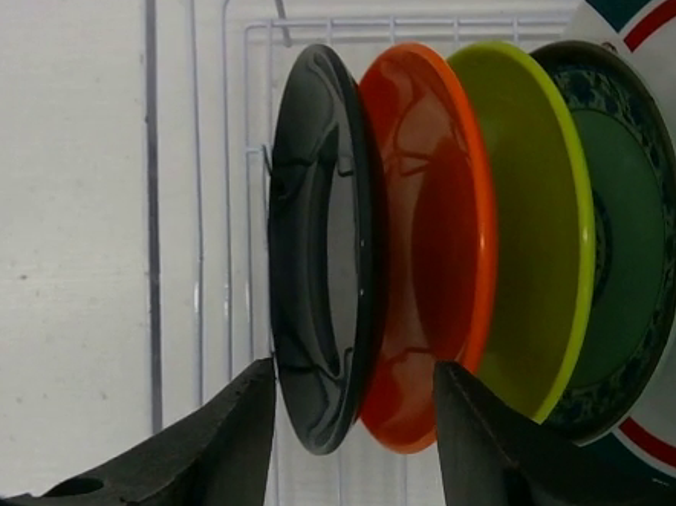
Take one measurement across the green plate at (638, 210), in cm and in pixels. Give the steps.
Physical span ≈ 12.0 cm
Edge pixels: (605, 48), (618, 422)
Span in pixels = sqrt((618 - 605)^2 + (422 - 48)^2) = 374 px
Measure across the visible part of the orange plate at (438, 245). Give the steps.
Physical span ≈ 12.4 cm
Edge pixels: (427, 48), (429, 443)
Span in pixels = sqrt((429 - 427)^2 + (443 - 48)^2) = 395 px
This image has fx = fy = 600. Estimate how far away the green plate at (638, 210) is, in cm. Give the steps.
Distance from the camera = focal length * physical span / span in pixels = 600 * 12.0 / 374 = 19.3 cm
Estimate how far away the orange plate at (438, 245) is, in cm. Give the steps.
Distance from the camera = focal length * physical span / span in pixels = 600 * 12.4 / 395 = 18.8 cm
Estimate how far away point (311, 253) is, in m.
0.199
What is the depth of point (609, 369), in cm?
20.0
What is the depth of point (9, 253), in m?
0.305
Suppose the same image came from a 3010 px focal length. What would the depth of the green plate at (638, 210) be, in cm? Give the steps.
Distance from the camera = focal length * physical span / span in pixels = 3010 * 12.0 / 374 = 96.6 cm
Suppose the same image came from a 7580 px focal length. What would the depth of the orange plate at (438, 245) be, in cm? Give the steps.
Distance from the camera = focal length * physical span / span in pixels = 7580 * 12.4 / 395 = 238.0 cm
